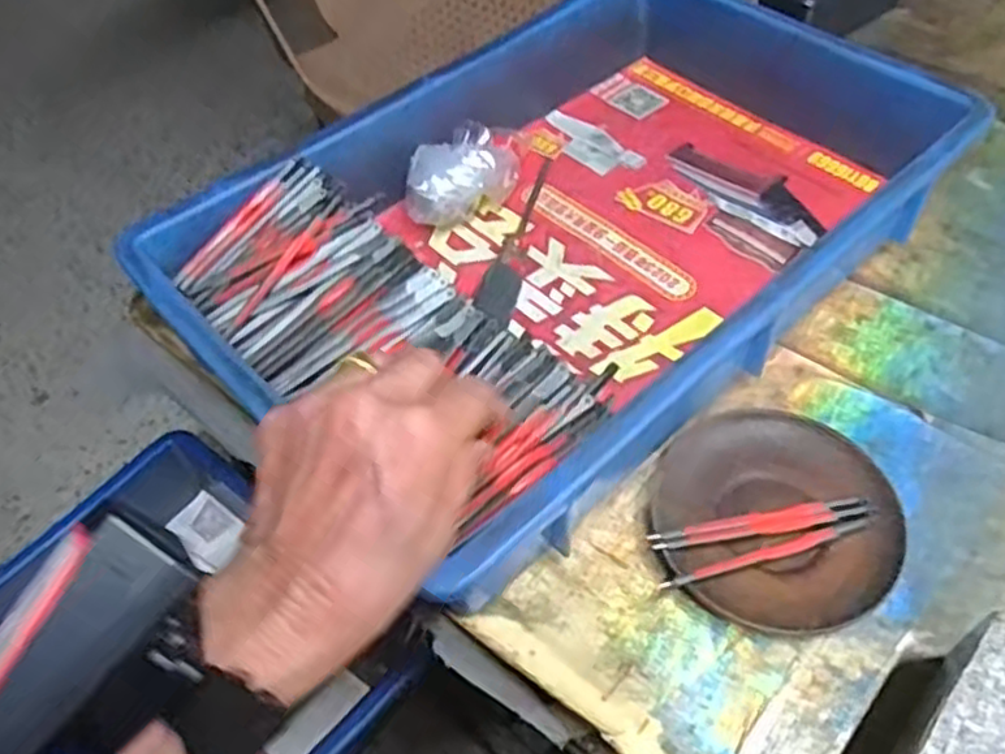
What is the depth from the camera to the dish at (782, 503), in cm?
39.7
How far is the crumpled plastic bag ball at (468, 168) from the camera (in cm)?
53.3
